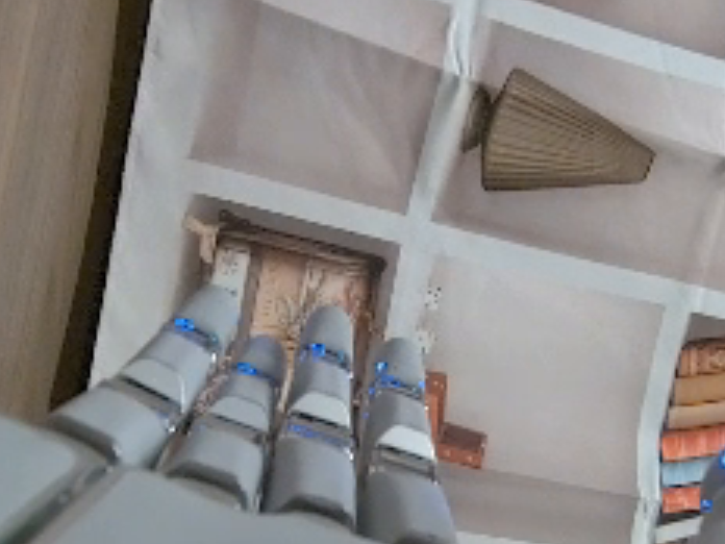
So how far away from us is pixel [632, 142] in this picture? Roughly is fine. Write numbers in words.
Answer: Four hundred seventy-two millimetres.
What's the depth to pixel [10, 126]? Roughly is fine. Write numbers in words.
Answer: Three hundred twenty-four millimetres.
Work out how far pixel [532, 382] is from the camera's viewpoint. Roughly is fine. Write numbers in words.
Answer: Four hundred seventy-six millimetres.
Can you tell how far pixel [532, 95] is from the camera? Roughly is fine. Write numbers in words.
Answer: Four hundred sixty-one millimetres.
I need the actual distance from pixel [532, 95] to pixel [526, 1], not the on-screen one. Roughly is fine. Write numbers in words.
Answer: Fifty-seven millimetres.
